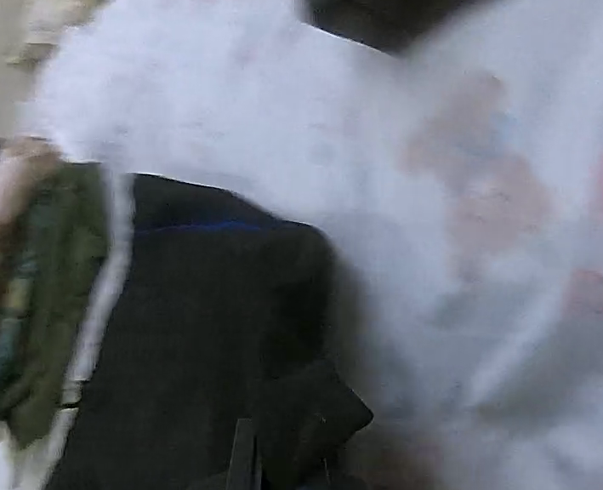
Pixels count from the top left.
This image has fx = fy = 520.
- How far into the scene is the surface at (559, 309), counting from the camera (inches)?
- 5.3 in.
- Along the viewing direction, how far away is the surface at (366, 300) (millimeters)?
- 197 mm.
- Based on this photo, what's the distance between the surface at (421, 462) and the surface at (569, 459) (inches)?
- 2.1 in.
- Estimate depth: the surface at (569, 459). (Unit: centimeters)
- 12.0 cm.
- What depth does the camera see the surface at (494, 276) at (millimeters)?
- 154 mm.
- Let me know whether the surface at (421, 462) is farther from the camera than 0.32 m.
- No.
